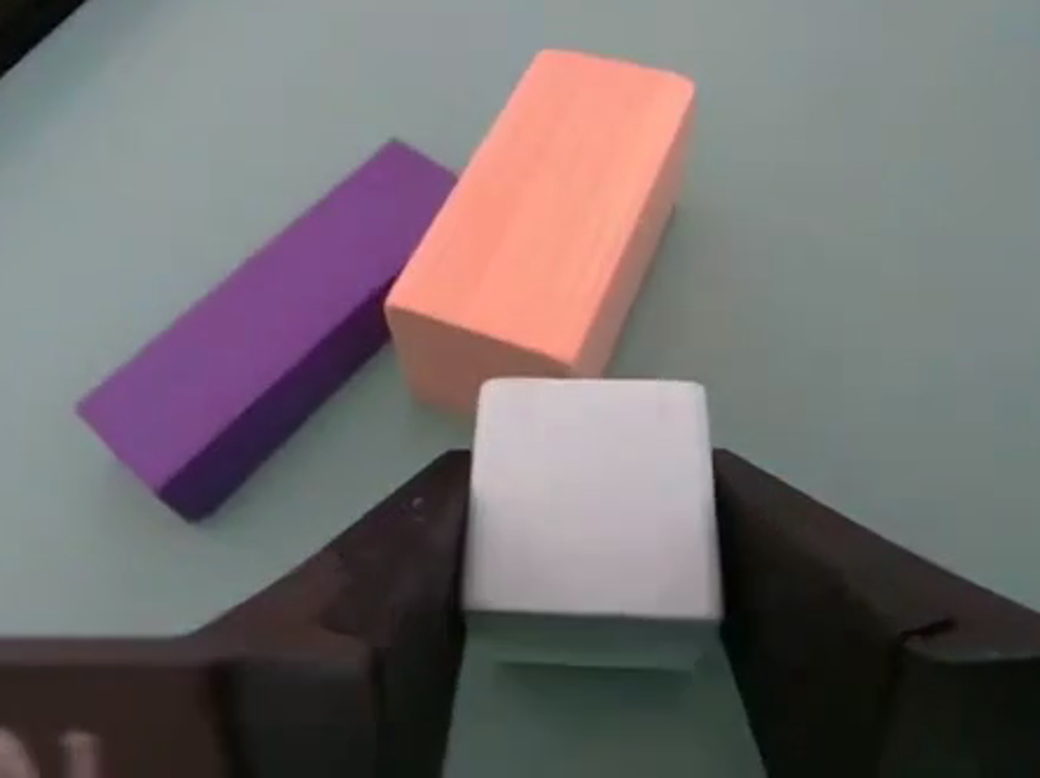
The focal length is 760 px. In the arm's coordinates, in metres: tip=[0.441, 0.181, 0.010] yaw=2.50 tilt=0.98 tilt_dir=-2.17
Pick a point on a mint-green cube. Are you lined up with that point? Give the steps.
Mint-green cube: pixel (594, 487)
Spot straight below the gripper: (583, 496)
Offset right in the picture ≈ 0.001 m
Offset up in the picture ≈ -0.006 m
Picture right, in the arm's axes = (cos(yaw), sin(yaw)) = (cos(2.50), sin(2.50)) = (-0.801, 0.598)
Picture up, in the arm's axes = (-sin(yaw), cos(yaw)) = (-0.598, -0.801)
Move = offset right × picture right + offset up × picture up = 0.001 × (-0.801, 0.598) + (-0.006) × (-0.598, -0.801) = (0.003, 0.005) m
Goal = tip + move = (0.441, 0.181) + (0.003, 0.005) = (0.444, 0.186) m
Distance to move = √(0.003² + 0.005²) = 0.006 m
Lined up (within 0.02 m)? 0.006 < 0.02, so yes
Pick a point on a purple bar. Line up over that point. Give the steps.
Purple bar: pixel (269, 323)
Spot straight below the gripper: (583, 496)
Offset right in the picture ≈ -0.051 m
Offset up in the picture ≈ 0.031 m
Picture right, in the arm's axes = (cos(yaw), sin(yaw)) = (cos(2.50), sin(2.50)) = (-0.801, 0.598)
Picture up, in the arm's axes = (-sin(yaw), cos(yaw)) = (-0.598, -0.801)
Move = offset right × picture right + offset up × picture up = -0.051 × (-0.801, 0.598) + 0.031 × (-0.598, -0.801) = (0.022, -0.055) m
Goal = tip + move = (0.441, 0.181) + (0.022, -0.055) = (0.463, 0.126) m
Distance to move = √(0.022² + (-0.055)²) = 0.059 m
Lined up to begin with (within 0.02 m)? 0.059 ≥ 0.02, so no
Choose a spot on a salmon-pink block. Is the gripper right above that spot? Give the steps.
Salmon-pink block: pixel (543, 206)
Spot straight below the gripper: (583, 496)
Offset right in the picture ≈ -0.004 m
Offset up in the picture ≈ 0.041 m
Picture right, in the arm's axes = (cos(yaw), sin(yaw)) = (cos(2.50), sin(2.50)) = (-0.801, 0.598)
Picture up, in the arm's axes = (-sin(yaw), cos(yaw)) = (-0.598, -0.801)
Move = offset right × picture right + offset up × picture up = -0.004 × (-0.801, 0.598) + 0.041 × (-0.598, -0.801) = (-0.021, -0.035) m
Goal = tip + move = (0.441, 0.181) + (-0.021, -0.035) = (0.420, 0.146) m
Distance to move = √((-0.021)² + (-0.035)²) = 0.041 m
Lined up (within 0.02 m)? 0.041 ≥ 0.02, so no
